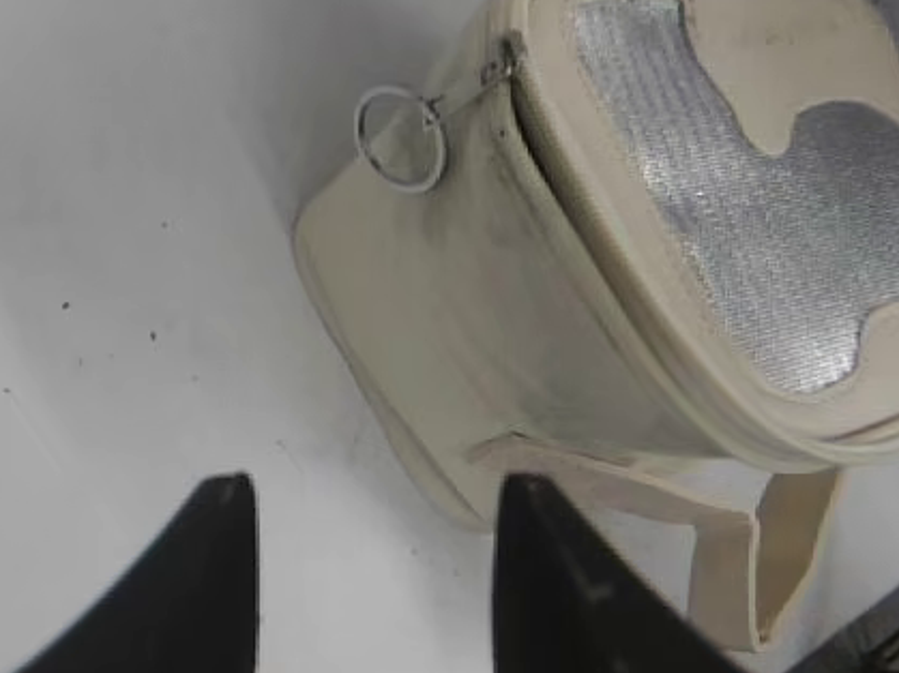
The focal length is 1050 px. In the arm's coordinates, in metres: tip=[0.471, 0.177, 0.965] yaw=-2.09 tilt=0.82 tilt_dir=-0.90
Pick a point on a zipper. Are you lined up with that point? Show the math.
Zipper: at (520, 78)
Spot straight below the gripper: (95, 641)
Error right in the picture ~ 0.063 m
Error up in the picture ~ 0.119 m
Picture right, in the arm's axes = (cos(yaw), sin(yaw)) = (cos(-2.09), sin(-2.09)) = (-0.496, -0.868)
Picture up, in the arm's axes = (-sin(yaw), cos(yaw)) = (0.868, -0.496)
Move = error right * picture right + error up * picture up = 0.063 * (-0.496, -0.868) + 0.119 * (0.868, -0.496) = (0.072, -0.114) m
Goal = tip + move = (0.471, 0.177) + (0.072, -0.114) = (0.543, 0.063) m
Distance to move = sqrt(0.072**2 + (-0.114)**2) = 0.135 m
Lined up (within 0.02 m)? 0.135 >= 0.02, so no
